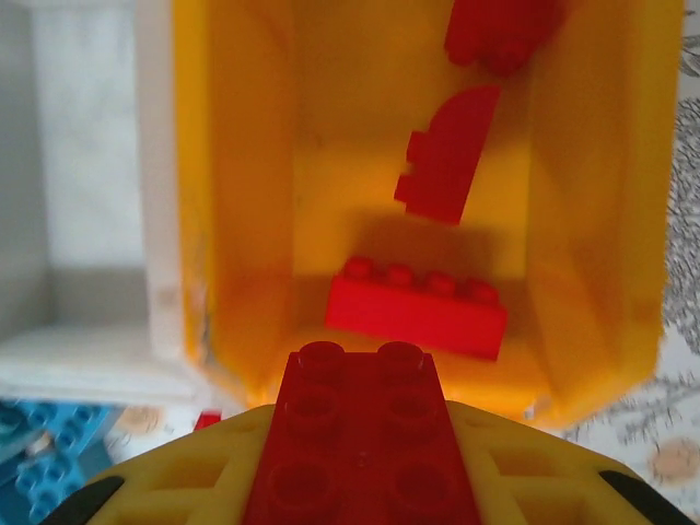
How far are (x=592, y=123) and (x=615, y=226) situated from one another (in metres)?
0.034

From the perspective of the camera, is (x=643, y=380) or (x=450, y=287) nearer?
(x=643, y=380)

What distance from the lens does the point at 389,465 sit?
6.3 cm

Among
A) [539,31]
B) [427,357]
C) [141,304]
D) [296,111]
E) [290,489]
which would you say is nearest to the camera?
[290,489]

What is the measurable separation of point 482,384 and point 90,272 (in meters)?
0.183

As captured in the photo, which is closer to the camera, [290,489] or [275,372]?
[290,489]

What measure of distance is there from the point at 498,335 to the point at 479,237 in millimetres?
46

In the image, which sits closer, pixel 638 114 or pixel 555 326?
pixel 638 114

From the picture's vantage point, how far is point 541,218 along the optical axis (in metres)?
0.163

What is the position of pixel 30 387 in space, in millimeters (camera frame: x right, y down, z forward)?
(-133, 52, 174)

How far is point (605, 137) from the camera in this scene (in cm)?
11.9

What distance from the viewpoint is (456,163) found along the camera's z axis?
145 mm

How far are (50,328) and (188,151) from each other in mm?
145

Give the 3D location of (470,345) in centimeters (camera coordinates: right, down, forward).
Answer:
(4.2, 3.0, 15.2)

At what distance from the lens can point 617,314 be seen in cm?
10.9

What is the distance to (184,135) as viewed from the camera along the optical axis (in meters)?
0.109

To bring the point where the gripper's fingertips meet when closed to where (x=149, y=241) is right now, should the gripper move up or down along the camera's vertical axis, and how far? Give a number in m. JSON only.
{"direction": "up", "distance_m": 0.041}

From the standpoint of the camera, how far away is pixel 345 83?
0.584ft

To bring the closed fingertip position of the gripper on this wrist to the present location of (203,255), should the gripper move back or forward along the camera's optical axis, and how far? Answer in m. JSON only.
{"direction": "forward", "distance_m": 0.020}

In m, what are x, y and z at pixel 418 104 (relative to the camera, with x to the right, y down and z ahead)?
(0.027, -0.065, 0.175)

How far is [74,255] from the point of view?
202 millimetres

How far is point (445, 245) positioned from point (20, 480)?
227 mm

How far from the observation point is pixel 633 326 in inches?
4.18

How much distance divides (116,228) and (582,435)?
0.757 ft

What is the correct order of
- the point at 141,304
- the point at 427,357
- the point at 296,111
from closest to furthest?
1. the point at 427,357
2. the point at 296,111
3. the point at 141,304

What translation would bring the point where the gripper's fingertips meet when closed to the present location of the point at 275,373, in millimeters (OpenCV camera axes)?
(-29, 4, 59)

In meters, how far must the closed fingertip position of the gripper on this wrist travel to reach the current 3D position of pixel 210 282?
0.054
